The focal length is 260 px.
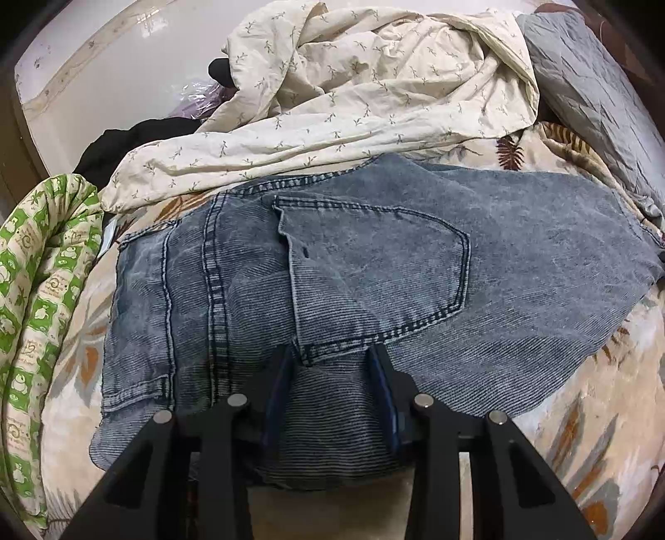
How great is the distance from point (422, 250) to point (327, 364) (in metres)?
0.10

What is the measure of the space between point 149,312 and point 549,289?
0.27m

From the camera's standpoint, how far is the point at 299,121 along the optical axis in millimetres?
318

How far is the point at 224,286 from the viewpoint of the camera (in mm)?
129

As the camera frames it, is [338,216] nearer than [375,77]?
Yes

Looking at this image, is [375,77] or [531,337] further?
[375,77]

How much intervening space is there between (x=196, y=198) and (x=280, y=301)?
9.75 inches

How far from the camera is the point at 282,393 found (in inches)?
3.40

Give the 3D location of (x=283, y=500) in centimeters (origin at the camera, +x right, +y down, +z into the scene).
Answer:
(-2.2, 10.6, 9.1)

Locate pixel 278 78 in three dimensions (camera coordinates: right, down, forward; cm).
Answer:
(-7.3, -30.2, 28.0)

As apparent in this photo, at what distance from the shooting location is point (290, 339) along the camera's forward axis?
11.4cm

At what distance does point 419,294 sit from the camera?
0.455 feet

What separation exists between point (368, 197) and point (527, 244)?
0.452 feet

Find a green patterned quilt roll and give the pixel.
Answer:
(38,291)

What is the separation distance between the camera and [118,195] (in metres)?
0.27

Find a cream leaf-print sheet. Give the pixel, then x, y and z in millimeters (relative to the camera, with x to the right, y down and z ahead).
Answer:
(353, 96), at (39, -292, 317)

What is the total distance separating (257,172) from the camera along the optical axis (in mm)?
288

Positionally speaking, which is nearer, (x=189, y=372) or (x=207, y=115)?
(x=189, y=372)

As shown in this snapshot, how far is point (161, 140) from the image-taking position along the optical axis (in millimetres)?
280
